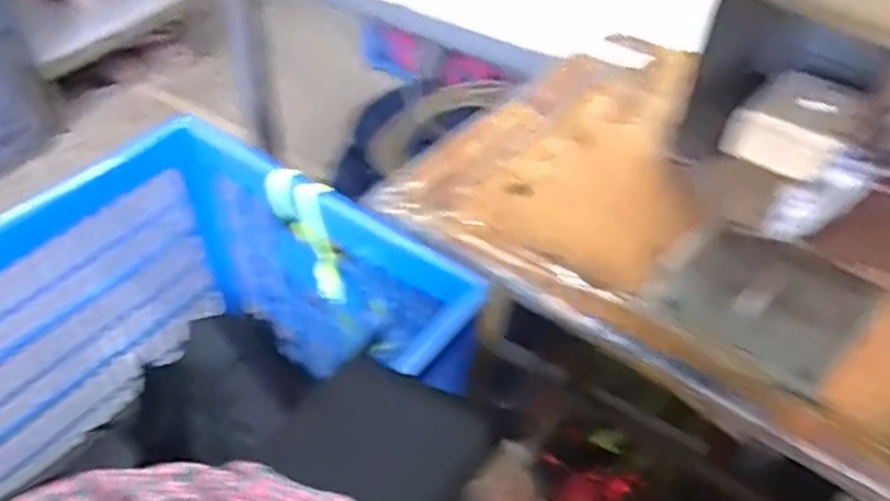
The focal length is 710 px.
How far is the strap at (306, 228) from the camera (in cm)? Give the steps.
Opposite edges: (273, 169), (345, 300)
Actual size ≈ 22.4 cm
Size in pixels = √((345 − 273)² + (300 − 169)²) = 149 px
Depth = focal length × actual size / size in pixels = 710 × 22.4 / 149 = 106.7 cm
